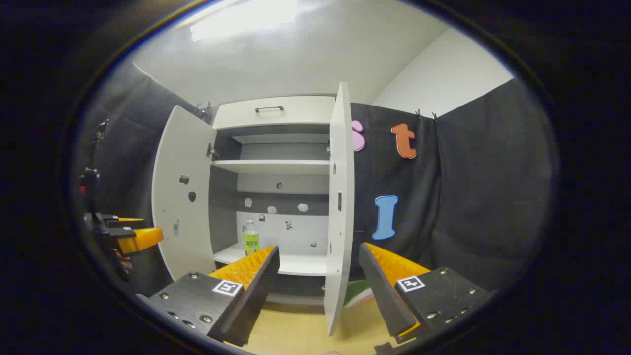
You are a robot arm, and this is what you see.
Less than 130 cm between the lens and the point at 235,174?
yes
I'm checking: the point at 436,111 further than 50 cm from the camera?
yes
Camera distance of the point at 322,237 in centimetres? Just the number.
78.5
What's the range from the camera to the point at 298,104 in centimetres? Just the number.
55.4
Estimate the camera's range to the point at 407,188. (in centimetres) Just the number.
90.2
